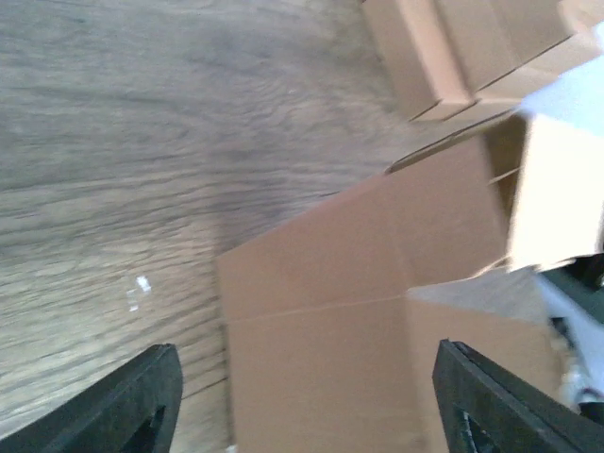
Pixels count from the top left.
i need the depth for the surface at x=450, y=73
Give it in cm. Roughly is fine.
roughly 51 centimeters

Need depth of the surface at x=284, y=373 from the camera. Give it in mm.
roughly 210 millimeters

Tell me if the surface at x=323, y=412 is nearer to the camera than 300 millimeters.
yes

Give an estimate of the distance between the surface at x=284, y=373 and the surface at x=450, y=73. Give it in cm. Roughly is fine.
roughly 48 centimeters

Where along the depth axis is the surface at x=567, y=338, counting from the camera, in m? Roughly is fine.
roughly 0.65 meters

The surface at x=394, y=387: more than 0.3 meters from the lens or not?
no

